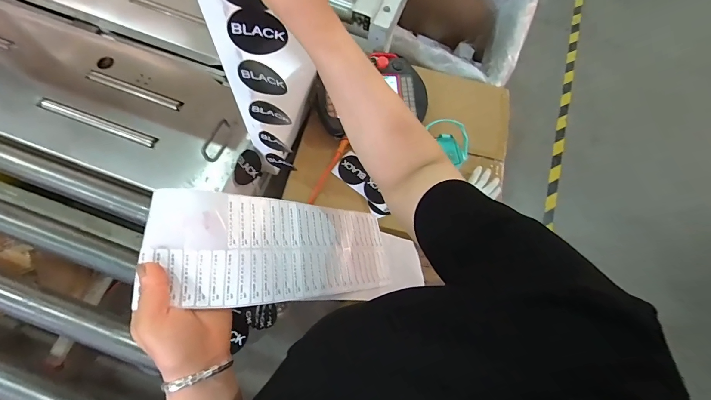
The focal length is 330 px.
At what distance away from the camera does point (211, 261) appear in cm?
29.8

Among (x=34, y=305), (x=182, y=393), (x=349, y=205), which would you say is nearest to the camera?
(x=182, y=393)

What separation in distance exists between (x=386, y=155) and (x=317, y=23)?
0.142m

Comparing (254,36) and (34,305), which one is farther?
(34,305)

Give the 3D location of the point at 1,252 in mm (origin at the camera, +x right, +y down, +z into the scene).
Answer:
(-984, 146, 918)

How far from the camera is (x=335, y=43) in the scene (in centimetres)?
30.5

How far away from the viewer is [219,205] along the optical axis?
0.304 metres

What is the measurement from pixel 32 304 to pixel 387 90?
2.255 ft

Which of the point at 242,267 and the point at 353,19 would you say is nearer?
the point at 242,267

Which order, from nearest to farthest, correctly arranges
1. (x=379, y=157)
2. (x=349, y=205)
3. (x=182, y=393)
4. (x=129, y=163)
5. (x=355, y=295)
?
1. (x=182, y=393)
2. (x=379, y=157)
3. (x=355, y=295)
4. (x=129, y=163)
5. (x=349, y=205)

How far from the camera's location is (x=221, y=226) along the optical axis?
0.997 feet

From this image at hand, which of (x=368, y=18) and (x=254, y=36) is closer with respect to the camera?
(x=254, y=36)

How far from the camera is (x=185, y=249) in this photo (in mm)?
293

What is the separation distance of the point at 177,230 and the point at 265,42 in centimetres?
29.6

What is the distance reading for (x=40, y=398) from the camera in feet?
1.721

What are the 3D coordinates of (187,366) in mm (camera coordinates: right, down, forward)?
(-138, 136, 271)

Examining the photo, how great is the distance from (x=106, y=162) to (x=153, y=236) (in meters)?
0.510

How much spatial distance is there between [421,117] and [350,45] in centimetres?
56.3

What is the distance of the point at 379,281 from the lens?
45.4 cm

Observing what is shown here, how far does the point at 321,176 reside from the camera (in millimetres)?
831

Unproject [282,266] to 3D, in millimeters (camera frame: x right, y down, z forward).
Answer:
(-75, 69, 342)

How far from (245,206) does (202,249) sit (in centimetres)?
5.5

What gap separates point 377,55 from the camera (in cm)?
86.7
